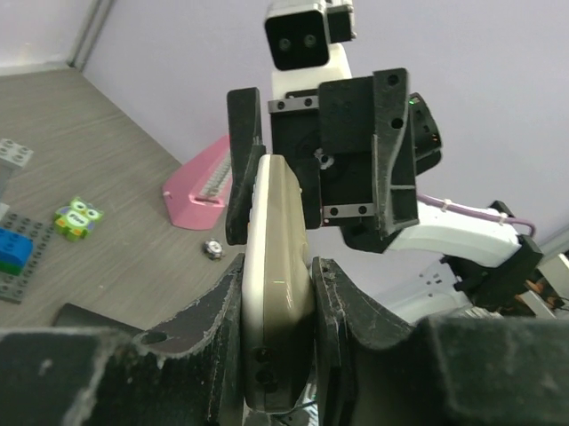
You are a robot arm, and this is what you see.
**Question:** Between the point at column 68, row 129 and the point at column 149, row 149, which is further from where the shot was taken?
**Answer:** The point at column 149, row 149.

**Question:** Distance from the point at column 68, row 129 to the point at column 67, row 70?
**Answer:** 197 mm.

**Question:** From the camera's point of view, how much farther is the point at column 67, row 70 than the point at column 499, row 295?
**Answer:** 332 mm.

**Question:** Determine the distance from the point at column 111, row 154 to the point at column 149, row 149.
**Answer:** 101 mm.

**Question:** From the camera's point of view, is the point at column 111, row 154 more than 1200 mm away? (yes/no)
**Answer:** No.

